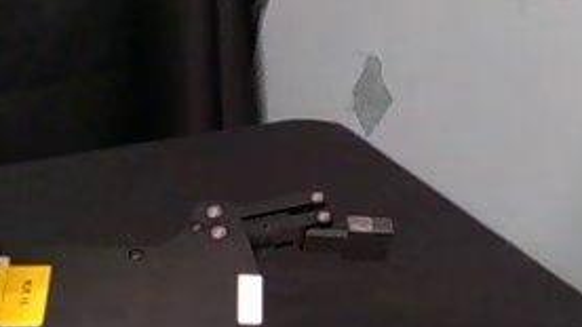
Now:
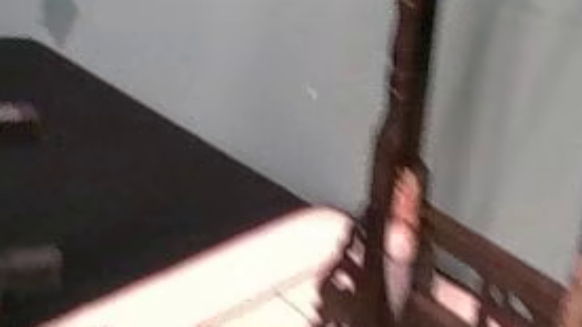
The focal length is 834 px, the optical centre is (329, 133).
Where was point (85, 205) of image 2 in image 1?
[398, 317]
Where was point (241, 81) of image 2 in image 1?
[577, 193]
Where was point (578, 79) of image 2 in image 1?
out of view
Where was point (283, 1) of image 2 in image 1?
out of view
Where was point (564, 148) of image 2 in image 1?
out of view
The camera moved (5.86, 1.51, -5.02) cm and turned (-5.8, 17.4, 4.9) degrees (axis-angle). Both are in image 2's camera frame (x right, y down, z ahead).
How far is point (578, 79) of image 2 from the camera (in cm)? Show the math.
In image 1: out of view, so can't triangulate
Depth by eye: about 41.4 cm
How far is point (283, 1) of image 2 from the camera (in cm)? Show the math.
In image 1: out of view, so can't triangulate
Depth by eye: about 56.4 cm
